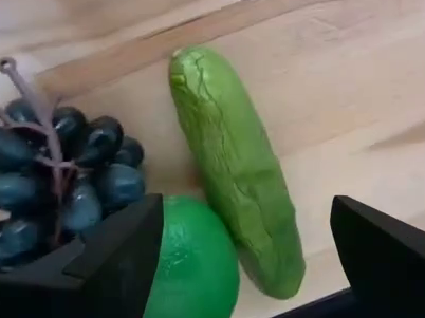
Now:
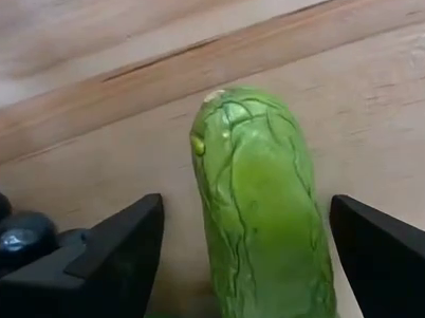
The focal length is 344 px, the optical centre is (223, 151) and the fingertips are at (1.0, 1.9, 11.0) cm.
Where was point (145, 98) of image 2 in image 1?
[165, 51]
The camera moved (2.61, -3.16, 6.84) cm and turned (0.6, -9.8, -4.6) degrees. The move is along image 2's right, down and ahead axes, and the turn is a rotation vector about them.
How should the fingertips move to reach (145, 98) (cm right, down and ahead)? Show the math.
In image 1: (165, 51)
Lens distortion: small
With the camera's turn undone = (165, 51) rotated by (-0.6, 9.8, 4.6) degrees = (232, 54)
Parallax in x = 232 - 145 = 87 px
Pixels from centre = 232 - 223 = 9 px
Depth = (focal length * move right - pixels from centre * move ahead) / parallax = (344 * 2.61 - 9 * 6.84) / 87 = (897.84 - 61.56) / 87 = 836.28 / 87 = 9.6 cm
Right of the camera = (x - centre x) * depth / focal length = (145 - 223) * 9.6 / 344 = -2.2 cm
Down from the camera = (y - centre y) * depth / focal length = (98 - 151) * 9.6 / 344 = -1.5 cm
From the fingertips = (right, down, depth) - fingertips = (-2.2, -1.5, 9.6) - (1.0, 1.9, 11.0) = (-3.2, -3.4, -1.4) cm
Between the fingers? no
